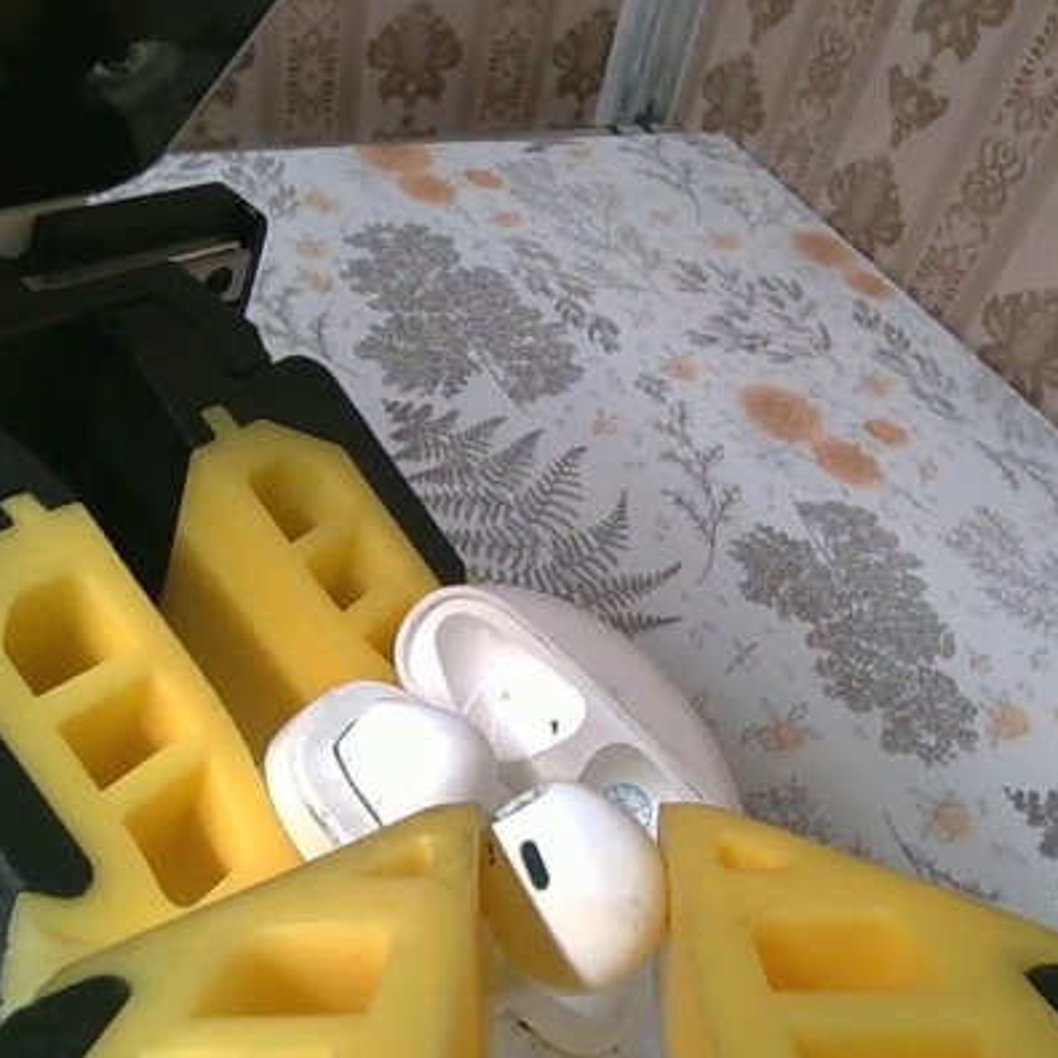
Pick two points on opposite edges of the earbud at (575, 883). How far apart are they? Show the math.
Physical size ≈ 1.5 cm
Edge pixels: (575, 784), (575, 989)
Size in the image = 989 - 784 = 205 px
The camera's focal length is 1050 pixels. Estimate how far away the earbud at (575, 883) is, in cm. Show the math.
Distance = focal length × physical size / size in the image = 1050 × 1.5 / 205 = 7.7 cm
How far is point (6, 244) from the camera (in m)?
0.132
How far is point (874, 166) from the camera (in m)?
0.636
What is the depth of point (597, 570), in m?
0.409
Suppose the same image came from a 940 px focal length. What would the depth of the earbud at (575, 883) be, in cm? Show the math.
Distance = focal length × physical size / size in the image = 940 × 1.5 / 205 = 6.9 cm
